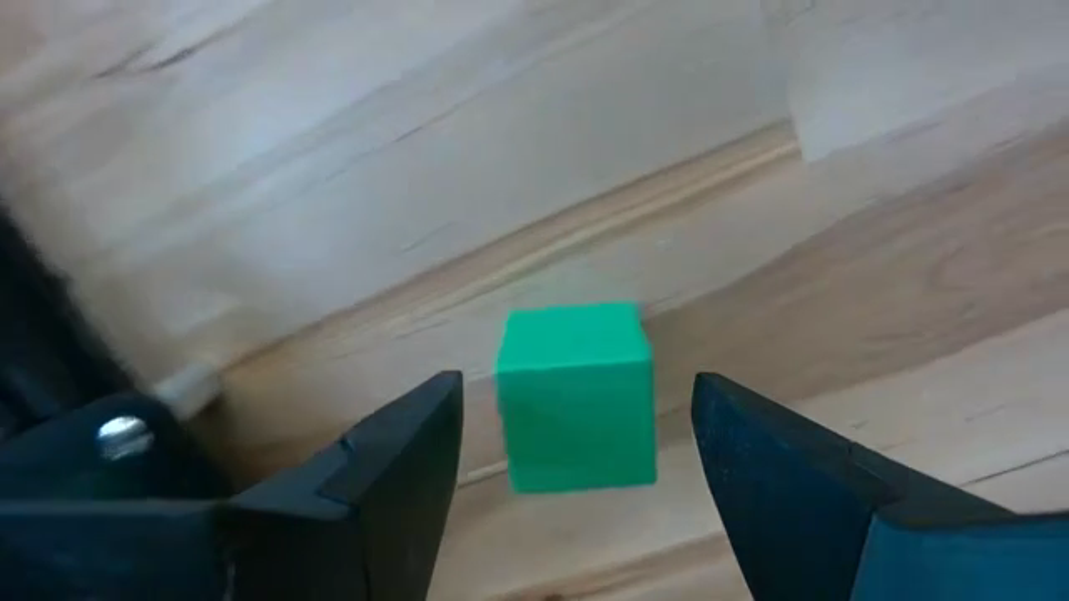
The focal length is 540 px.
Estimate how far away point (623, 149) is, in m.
0.12
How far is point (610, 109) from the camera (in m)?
0.12
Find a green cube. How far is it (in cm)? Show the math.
Location: (577, 356)
Endpoints: (500, 404), (651, 392)
Size in the image = sqrt((651 - 500)**2 + (404 - 392)**2) = 151 px
True size ~ 2.8 cm
Distance from the camera = focal length * true size / size in the image = 540 * 2.8 / 151 = 10.0 cm
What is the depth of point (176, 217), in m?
0.13
